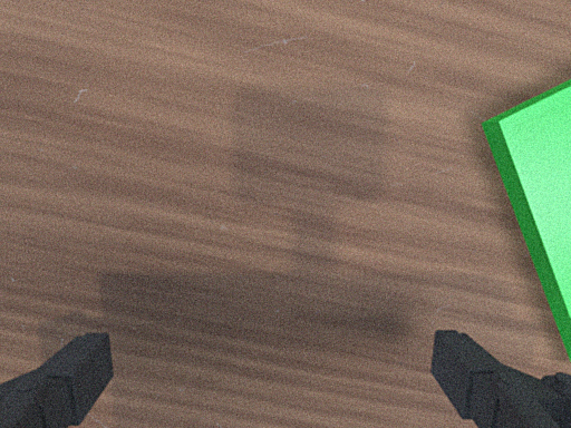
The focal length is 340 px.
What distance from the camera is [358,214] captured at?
124 millimetres

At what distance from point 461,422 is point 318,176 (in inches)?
4.68

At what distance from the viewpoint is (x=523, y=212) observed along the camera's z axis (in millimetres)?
119

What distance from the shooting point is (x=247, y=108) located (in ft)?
0.382

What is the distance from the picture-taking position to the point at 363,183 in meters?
0.122

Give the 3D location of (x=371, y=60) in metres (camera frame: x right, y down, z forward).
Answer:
(0.029, -0.051, 0.114)

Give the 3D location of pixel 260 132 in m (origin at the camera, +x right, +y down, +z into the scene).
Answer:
(-0.009, -0.028, 0.118)

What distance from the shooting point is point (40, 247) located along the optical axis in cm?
12.6

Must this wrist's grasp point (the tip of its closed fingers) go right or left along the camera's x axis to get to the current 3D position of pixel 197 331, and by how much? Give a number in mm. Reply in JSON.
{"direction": "left", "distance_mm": 30}

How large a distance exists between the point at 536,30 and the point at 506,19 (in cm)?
1.1

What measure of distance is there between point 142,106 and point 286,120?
0.049 metres

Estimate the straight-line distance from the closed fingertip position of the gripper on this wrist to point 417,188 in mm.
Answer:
76

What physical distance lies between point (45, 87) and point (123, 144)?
3.1 centimetres

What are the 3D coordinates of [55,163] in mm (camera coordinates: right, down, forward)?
(-80, -18, 120)

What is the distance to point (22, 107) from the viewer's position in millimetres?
116

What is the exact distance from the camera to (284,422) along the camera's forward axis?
5.56 inches

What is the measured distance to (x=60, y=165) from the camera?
0.120 meters

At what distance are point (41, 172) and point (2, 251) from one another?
0.112 ft

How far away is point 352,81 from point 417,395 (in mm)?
124

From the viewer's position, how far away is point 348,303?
5.16 inches

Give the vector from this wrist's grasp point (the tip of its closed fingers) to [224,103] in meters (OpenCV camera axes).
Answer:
(-0.017, -0.084, 0.001)
